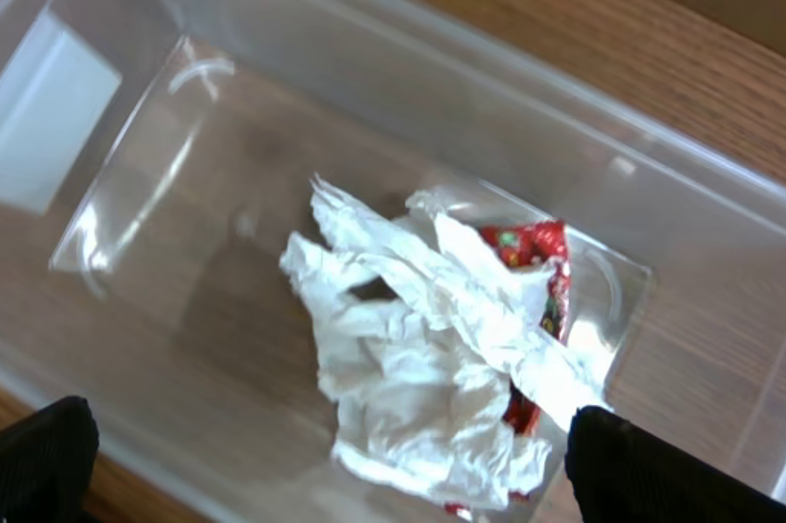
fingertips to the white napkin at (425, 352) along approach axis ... 4 inches
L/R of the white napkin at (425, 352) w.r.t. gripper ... right
